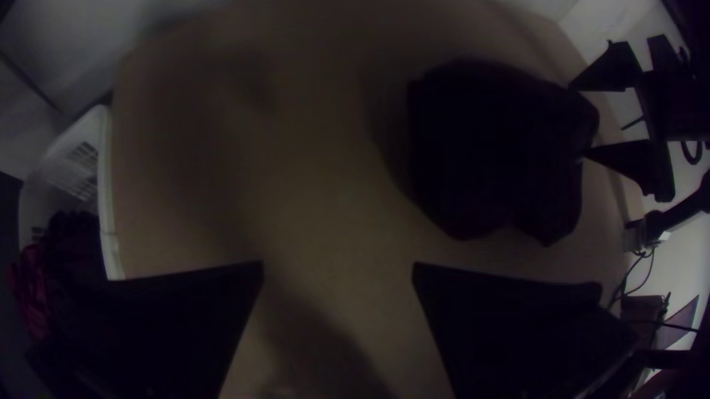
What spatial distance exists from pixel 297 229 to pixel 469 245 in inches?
7.60

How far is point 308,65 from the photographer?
29.5 centimetres

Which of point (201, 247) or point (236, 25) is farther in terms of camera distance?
point (236, 25)

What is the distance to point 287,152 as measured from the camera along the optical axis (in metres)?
0.269

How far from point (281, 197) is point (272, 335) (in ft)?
0.471

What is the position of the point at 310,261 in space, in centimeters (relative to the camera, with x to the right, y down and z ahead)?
(-2.6, 5.6, 24.8)

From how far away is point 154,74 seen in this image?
0.918ft

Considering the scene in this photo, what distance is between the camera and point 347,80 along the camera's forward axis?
0.294m

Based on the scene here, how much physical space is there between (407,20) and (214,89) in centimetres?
32.1

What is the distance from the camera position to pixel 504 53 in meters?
0.344

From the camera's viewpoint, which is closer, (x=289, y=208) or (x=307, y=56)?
(x=289, y=208)

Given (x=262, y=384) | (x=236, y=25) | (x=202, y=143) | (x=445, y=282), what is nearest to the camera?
(x=445, y=282)

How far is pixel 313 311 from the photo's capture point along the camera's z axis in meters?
0.238

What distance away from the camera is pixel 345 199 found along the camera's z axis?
26.3 cm

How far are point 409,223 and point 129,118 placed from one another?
0.405 m

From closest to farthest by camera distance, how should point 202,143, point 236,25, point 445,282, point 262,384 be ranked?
point 445,282, point 262,384, point 202,143, point 236,25

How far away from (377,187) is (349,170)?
3.5 cm

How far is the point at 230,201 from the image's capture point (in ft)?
0.831

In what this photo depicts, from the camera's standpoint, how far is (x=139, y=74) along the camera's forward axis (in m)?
0.279

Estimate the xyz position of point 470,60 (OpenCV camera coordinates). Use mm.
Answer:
(216, -235, 326)

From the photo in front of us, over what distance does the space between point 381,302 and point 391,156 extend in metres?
0.158

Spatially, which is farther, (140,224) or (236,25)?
(236,25)

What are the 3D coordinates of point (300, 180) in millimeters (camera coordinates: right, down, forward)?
(-38, -25, 264)
